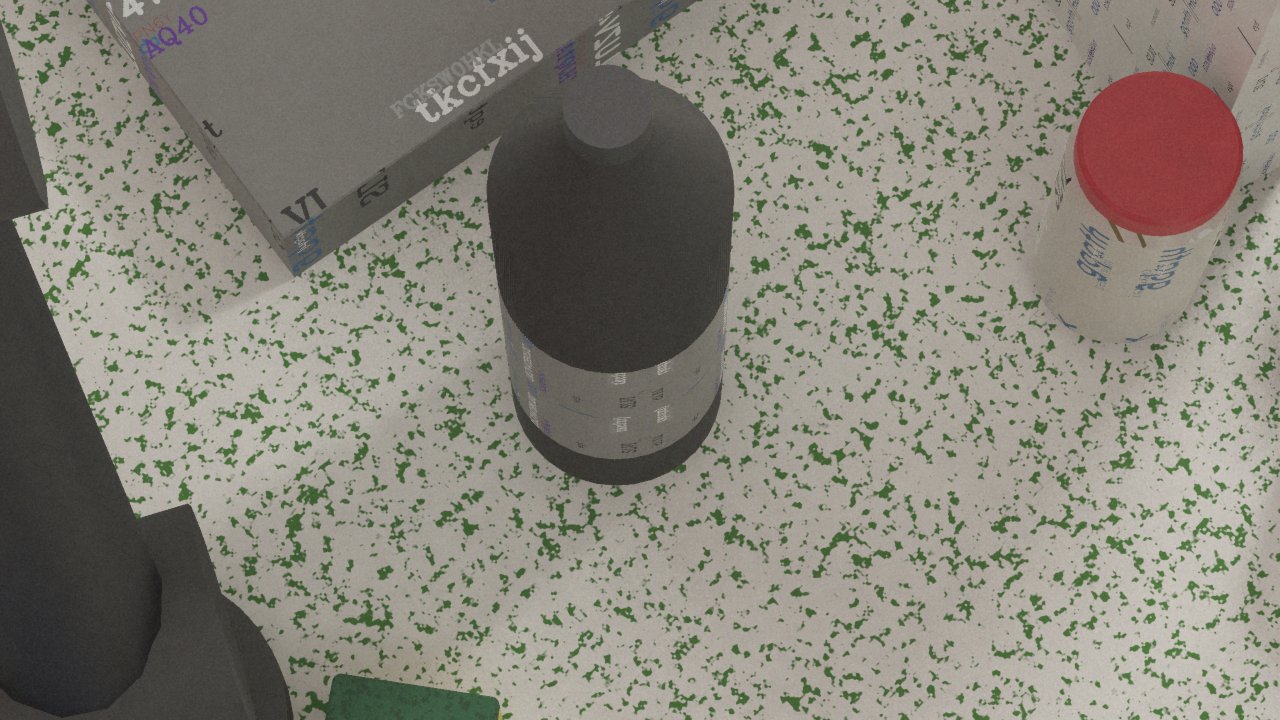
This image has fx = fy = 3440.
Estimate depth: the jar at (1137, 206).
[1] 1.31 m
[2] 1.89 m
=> 1
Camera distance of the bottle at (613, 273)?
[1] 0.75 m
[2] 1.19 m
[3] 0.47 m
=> 2
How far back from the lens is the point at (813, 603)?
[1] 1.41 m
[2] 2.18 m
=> 1
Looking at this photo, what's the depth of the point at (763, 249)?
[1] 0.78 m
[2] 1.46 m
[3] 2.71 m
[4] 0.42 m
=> 2
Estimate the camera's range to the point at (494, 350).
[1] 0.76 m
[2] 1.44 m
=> 2
